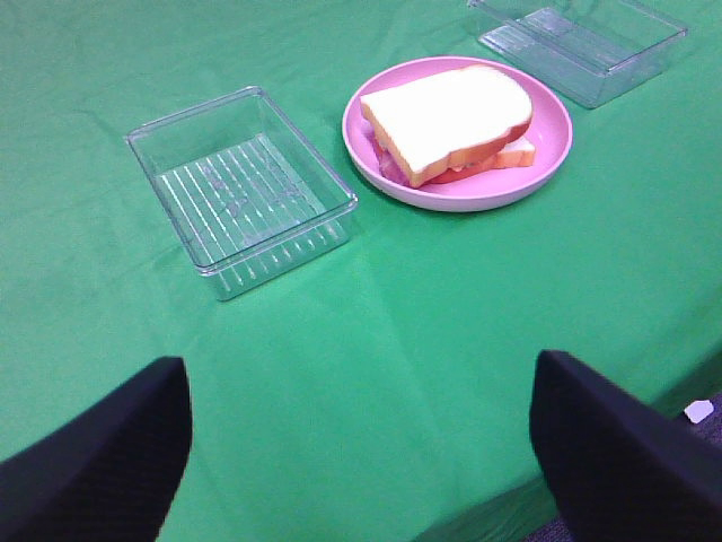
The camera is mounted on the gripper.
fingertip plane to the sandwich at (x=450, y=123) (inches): 15.5
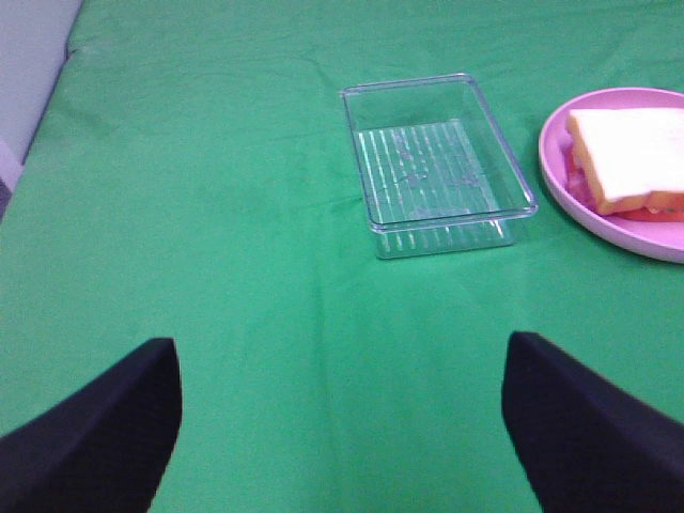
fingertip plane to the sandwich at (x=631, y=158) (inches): 13.1
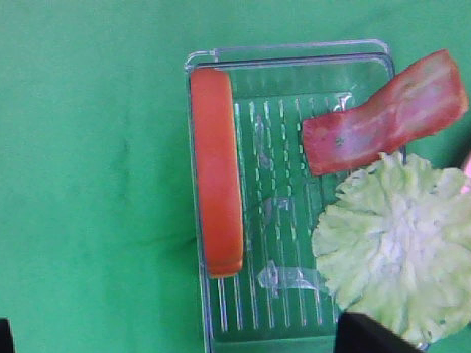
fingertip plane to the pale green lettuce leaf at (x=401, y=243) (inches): 7.2
